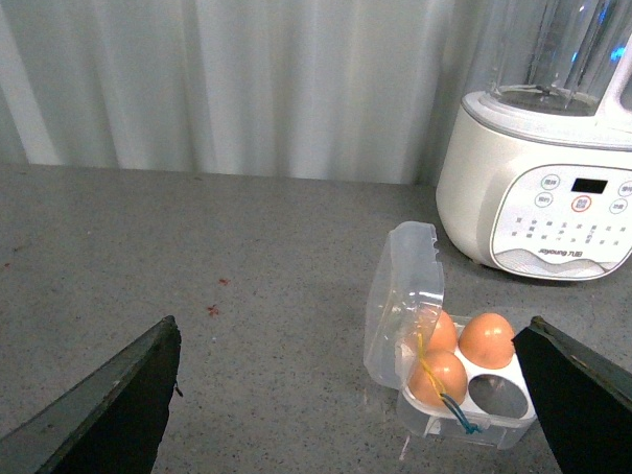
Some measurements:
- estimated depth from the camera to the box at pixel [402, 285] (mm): 252
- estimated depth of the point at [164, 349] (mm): 89
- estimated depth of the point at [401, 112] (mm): 644
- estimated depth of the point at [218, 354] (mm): 361
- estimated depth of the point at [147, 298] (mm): 420
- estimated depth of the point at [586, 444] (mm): 79
